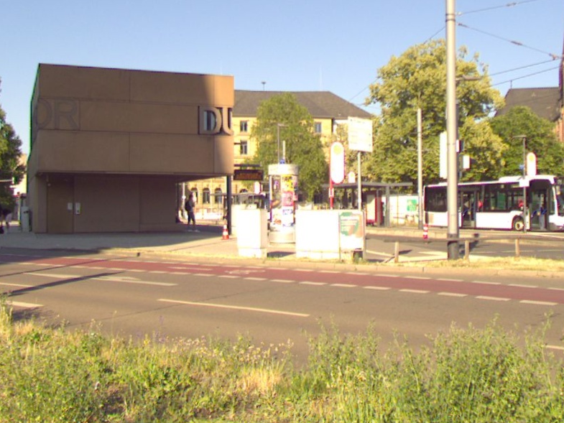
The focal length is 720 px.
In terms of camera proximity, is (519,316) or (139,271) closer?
(519,316)

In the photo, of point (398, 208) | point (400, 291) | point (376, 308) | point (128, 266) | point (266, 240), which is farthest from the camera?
point (398, 208)

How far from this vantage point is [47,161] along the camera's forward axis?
103 ft

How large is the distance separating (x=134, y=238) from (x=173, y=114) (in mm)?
6075

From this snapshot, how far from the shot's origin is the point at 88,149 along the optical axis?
32070 millimetres

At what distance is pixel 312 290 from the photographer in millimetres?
12527

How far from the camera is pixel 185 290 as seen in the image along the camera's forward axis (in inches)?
506

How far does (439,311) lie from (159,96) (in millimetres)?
25235

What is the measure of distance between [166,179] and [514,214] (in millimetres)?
18151

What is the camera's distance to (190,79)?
33815 millimetres

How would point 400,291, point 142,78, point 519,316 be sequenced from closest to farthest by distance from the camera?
1. point 519,316
2. point 400,291
3. point 142,78

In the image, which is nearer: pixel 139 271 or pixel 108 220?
pixel 139 271

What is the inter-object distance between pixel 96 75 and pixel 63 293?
70.2 ft

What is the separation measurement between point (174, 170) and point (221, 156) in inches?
95.4

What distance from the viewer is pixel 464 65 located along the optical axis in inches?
3151

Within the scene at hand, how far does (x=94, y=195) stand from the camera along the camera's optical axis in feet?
117

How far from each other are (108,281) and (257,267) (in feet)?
13.7

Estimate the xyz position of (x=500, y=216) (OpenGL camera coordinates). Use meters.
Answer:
(11.68, -0.26, -38.93)

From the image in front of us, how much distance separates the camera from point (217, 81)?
34.3 m

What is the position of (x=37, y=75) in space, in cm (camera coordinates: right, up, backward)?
(-1088, 585, -3124)

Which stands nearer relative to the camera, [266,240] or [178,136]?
[266,240]

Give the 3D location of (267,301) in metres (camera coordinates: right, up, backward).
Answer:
(-0.24, -1.36, -11.17)

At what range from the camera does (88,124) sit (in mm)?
32073
